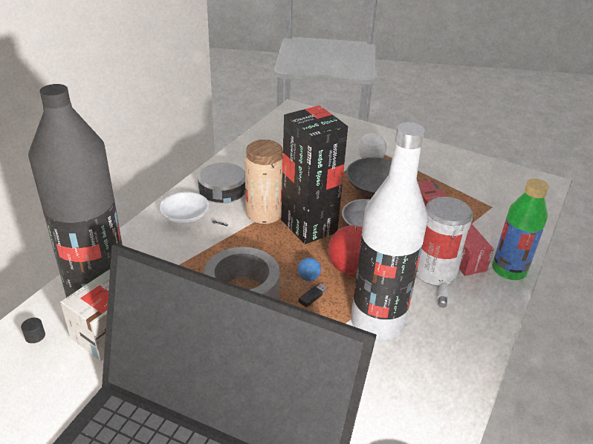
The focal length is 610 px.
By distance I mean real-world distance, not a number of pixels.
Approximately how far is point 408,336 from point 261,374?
0.880ft

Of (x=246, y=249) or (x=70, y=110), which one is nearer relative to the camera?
(x=70, y=110)

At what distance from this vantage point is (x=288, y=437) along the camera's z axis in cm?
64.9

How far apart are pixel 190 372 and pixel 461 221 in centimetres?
41.5

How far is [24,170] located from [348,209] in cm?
56.5

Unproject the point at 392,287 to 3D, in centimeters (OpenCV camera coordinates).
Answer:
(12.0, 8.2, 76.4)

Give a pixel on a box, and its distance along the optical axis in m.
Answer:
[312, 172], 0.896 m

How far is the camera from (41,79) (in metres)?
1.03

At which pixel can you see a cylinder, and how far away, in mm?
(33, 330), 785 mm

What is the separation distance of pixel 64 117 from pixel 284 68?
2.01m

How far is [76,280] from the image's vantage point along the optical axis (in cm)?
81.1

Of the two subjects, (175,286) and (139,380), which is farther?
(139,380)

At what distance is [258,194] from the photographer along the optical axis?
0.97m

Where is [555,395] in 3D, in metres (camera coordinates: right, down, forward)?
(0.796, 0.533, 1.883)

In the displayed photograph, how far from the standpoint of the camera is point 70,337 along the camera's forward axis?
0.80m

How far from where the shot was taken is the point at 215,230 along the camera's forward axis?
3.274 feet

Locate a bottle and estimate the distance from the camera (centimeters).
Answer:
(391,242), 72.1 centimeters

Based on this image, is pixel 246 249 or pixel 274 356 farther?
pixel 246 249

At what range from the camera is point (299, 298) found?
0.87 m

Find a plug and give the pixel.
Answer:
[443, 295]

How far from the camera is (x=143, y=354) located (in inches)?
27.42
